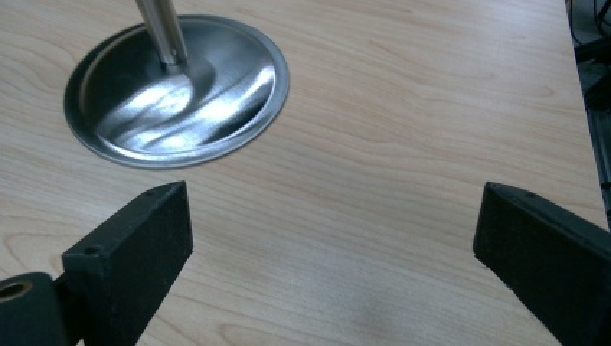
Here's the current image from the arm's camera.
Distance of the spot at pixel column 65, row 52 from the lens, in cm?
22.6cm.

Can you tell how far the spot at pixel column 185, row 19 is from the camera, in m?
0.242m.

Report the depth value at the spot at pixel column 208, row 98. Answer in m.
0.199m.

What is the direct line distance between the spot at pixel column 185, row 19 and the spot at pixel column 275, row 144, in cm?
13.7cm.

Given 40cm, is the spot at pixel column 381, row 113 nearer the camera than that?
Yes.

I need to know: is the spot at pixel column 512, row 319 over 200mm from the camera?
No.

